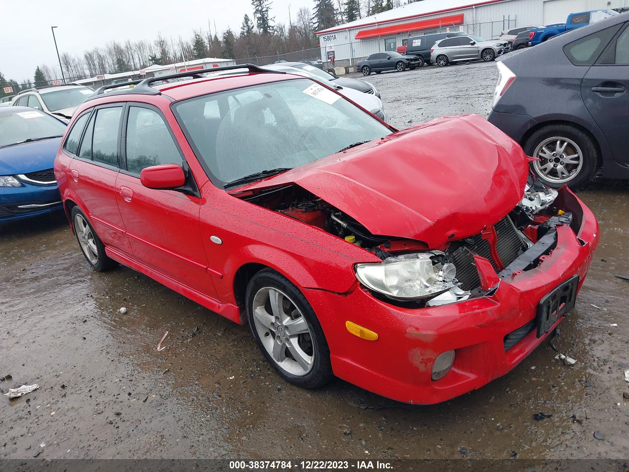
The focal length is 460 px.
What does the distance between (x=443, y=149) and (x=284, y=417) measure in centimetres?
177

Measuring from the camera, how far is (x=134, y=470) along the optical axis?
2344 millimetres

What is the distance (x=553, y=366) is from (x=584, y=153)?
2.85 meters

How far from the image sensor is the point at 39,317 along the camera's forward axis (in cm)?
411

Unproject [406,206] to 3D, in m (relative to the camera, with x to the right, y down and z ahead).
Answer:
(0.46, -0.15, 2.29)

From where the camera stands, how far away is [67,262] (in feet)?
17.5

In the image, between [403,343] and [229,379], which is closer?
[403,343]

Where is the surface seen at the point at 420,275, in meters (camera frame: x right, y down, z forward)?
(0.50, 0.18, 2.17)

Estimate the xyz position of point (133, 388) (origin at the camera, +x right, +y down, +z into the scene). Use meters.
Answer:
(-1.17, 0.98, 2.97)

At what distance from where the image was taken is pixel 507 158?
277 centimetres

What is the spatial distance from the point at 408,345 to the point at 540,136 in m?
3.64

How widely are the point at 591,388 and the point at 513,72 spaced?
3573 mm

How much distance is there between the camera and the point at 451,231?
7.48ft

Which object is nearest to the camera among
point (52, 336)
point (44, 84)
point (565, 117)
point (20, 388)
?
point (20, 388)

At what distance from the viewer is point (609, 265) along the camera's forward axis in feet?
11.7

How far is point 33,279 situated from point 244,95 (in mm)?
3337

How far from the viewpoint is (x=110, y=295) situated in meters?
4.35

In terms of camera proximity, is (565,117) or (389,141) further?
(565,117)

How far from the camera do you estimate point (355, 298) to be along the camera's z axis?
215cm

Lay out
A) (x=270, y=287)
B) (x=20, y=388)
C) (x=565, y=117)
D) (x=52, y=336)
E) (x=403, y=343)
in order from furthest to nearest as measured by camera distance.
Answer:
(x=565, y=117)
(x=52, y=336)
(x=20, y=388)
(x=270, y=287)
(x=403, y=343)

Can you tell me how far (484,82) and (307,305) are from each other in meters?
15.2

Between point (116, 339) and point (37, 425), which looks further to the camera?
point (116, 339)

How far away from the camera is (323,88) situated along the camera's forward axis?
3.79m
